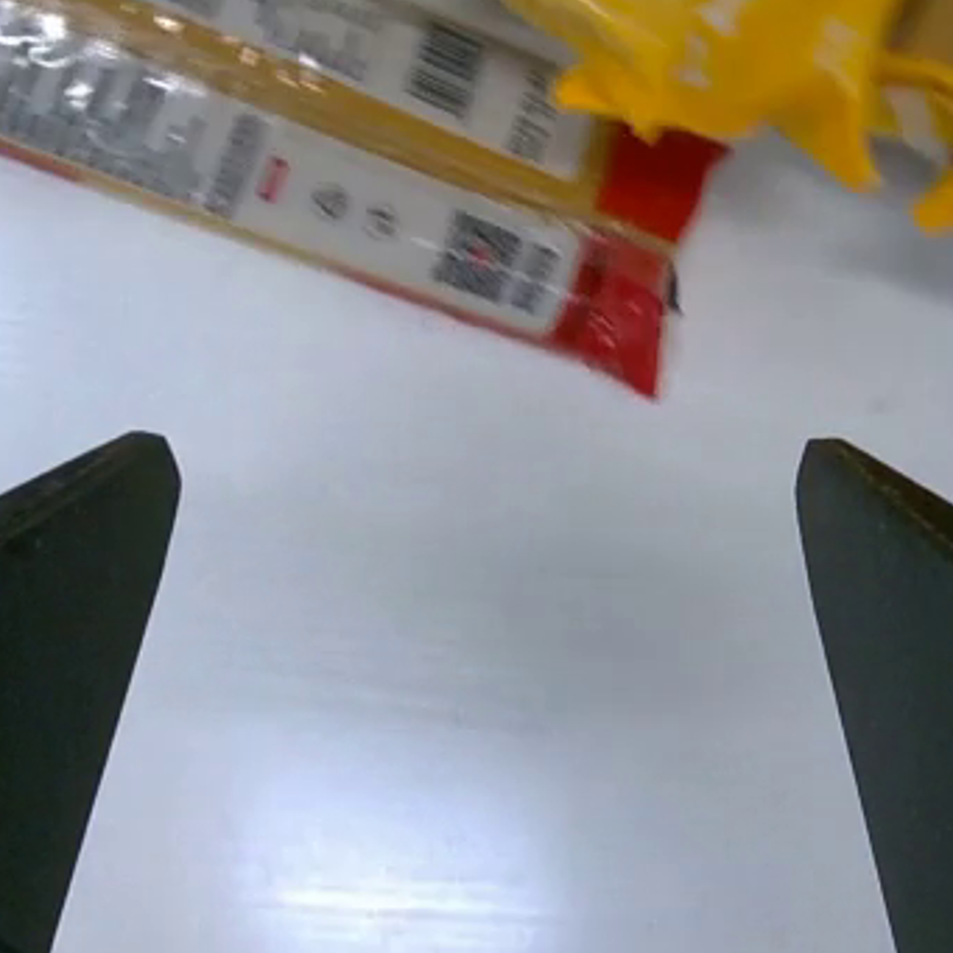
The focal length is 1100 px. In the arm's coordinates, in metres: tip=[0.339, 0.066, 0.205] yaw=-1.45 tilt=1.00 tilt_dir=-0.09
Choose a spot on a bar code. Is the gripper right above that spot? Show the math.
Bar code: at (448, 68)
Going straight down, the gripper lands at: (308, 437)
Gap right in the picture ≈ 0.035 m
Gap up in the picture ≈ 0.110 m
Picture right, in the arm's axes = (cos(yaw), sin(yaw)) = (cos(-1.45), sin(-1.45)) = (0.121, -0.993)
Picture up, in the arm's axes = (-sin(yaw), cos(yaw)) = (0.993, 0.121)
Move = gap right × picture right + gap up × picture up = 0.035 × (0.121, -0.993) + 0.110 × (0.993, 0.121) = (0.113, -0.021) m
Goal = tip + move = (0.339, 0.066) + (0.113, -0.021) = (0.452, 0.045) m
Length of the move = √(0.113² + (-0.021)²) = 0.115 m
Lined up (within 0.02 m)? 0.115 ≥ 0.02, so no
